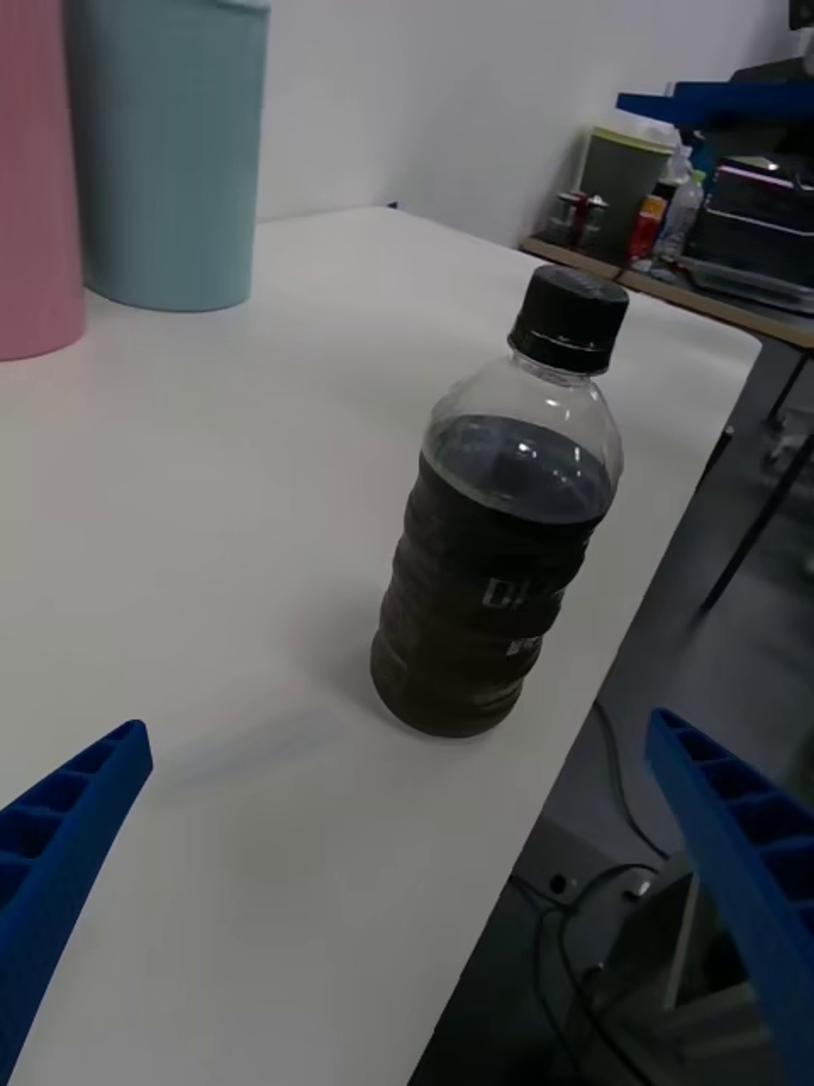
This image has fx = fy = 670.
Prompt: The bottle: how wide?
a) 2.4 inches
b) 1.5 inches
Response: a

